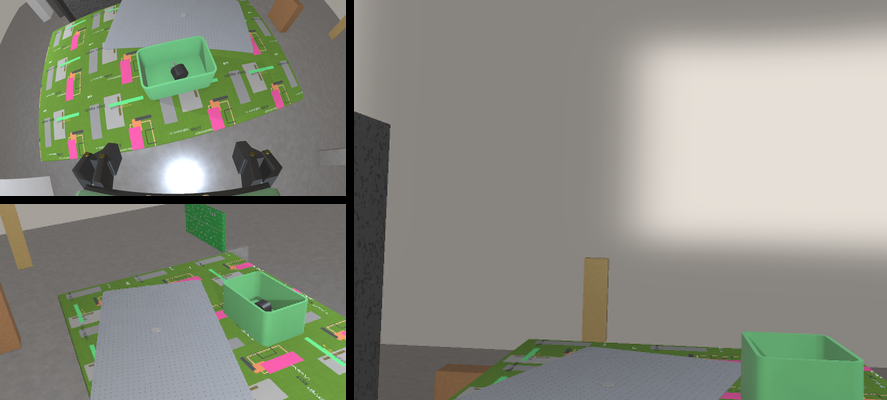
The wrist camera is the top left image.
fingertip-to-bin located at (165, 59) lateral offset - 3.3 centimeters to the left
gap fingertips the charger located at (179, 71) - 29.6 centimeters
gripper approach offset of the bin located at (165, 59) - 36.4 centimeters
